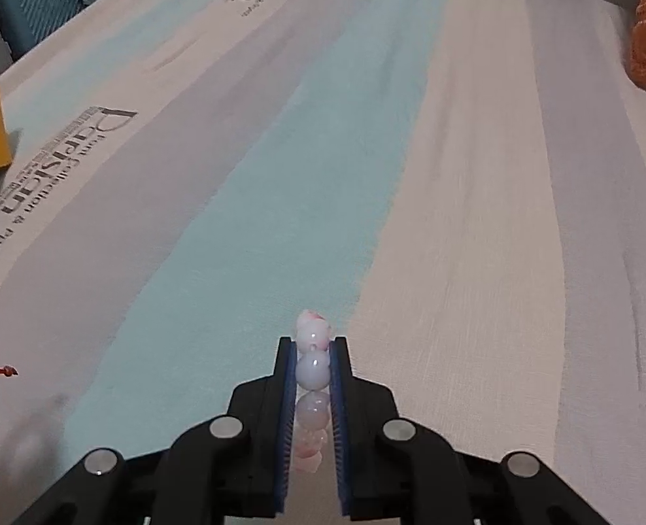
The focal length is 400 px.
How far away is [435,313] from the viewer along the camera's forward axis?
0.262 meters

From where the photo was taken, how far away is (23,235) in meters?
0.315

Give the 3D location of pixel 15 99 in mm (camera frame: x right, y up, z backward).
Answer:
(-527, 277, -499)

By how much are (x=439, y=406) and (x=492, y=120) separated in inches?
12.76

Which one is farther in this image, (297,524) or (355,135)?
(355,135)

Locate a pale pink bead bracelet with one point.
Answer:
[312, 369]

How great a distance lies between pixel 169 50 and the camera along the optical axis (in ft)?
1.776

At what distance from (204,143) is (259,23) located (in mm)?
332

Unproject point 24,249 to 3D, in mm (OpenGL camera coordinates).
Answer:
(-281, 11, -304)

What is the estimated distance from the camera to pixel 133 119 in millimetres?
426

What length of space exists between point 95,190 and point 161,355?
20.5 cm

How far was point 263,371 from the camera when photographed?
0.239m

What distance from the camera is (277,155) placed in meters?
0.365

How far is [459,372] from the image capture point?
0.772 ft

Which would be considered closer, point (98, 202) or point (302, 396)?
point (302, 396)

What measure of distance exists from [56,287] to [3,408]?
111 millimetres

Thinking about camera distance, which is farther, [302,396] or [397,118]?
[397,118]

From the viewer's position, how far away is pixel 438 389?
229 millimetres
